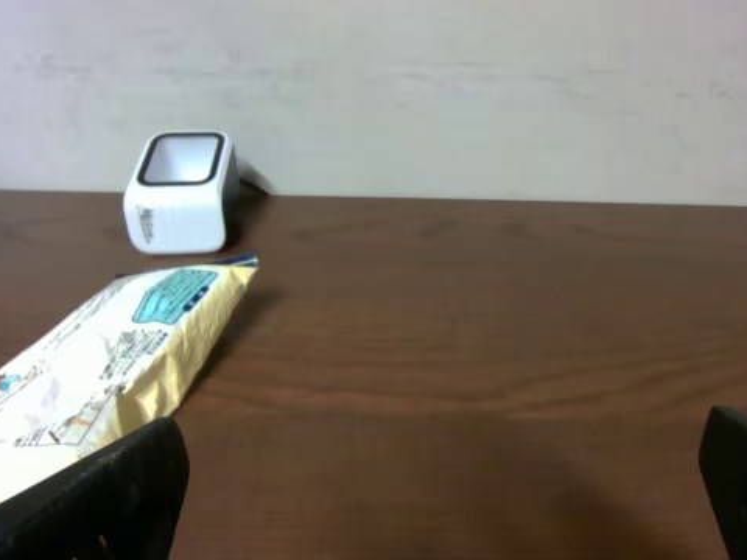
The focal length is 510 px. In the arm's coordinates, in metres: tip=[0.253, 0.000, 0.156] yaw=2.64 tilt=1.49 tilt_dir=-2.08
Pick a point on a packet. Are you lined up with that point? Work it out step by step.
Packet: at (101, 378)
Going straight down, the gripper lands: below the image
Offset right in the image ≈ -0.191 m
Offset up in the image ≈ 0.157 m
Image right, in the arm's axes = (cos(yaw), sin(yaw)) = (cos(2.64), sin(2.64)) = (-0.877, 0.481)
Image up, in the arm's axes = (-sin(yaw), cos(yaw)) = (-0.481, -0.877)
Move = offset right × image right + offset up × image up = -0.191 × (-0.877, 0.481) + 0.157 × (-0.481, -0.877) = (0.092, -0.230) m
New position = tip + move = (0.253, 0.000) + (0.092, -0.230) = (0.345, -0.230) m
Length of the move = √(0.092² + (-0.230)²) = 0.248 m
Lined up (within 0.02 m)? 0.248 ≥ 0.02, so no
